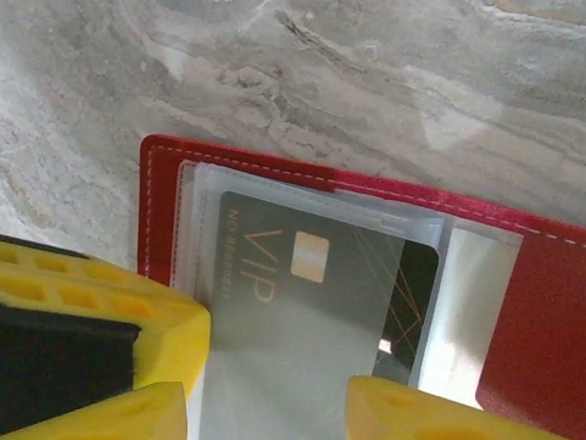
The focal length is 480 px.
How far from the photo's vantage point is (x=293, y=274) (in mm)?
117

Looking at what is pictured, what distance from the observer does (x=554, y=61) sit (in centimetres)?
9.3

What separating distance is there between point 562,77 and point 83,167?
0.14 meters

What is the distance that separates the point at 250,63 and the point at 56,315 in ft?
0.25

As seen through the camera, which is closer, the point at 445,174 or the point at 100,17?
the point at 445,174

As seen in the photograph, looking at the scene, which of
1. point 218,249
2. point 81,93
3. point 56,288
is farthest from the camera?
point 81,93

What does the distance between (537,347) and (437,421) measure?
0.04 metres

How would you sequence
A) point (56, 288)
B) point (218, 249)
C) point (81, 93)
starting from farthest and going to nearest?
point (81, 93) → point (218, 249) → point (56, 288)

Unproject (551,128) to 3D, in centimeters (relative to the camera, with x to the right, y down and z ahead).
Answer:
(5.0, -1.8, 9.6)

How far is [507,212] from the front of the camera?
102 millimetres

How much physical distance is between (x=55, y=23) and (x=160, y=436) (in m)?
0.13

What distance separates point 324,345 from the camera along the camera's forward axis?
118 mm

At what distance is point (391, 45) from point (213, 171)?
0.05m

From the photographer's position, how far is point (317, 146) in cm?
11.8

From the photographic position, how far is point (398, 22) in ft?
0.34

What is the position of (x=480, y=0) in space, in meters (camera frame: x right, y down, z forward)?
(0.037, -0.043, 0.096)

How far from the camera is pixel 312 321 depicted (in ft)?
0.39

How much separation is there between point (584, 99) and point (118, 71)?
0.12 metres

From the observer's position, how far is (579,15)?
9.0cm

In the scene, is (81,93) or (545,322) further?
(81,93)

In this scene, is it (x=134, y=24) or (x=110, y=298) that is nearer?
(x=110, y=298)

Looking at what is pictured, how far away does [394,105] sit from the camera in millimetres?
108

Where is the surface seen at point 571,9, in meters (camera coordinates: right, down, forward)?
(0.051, -0.039, 0.090)
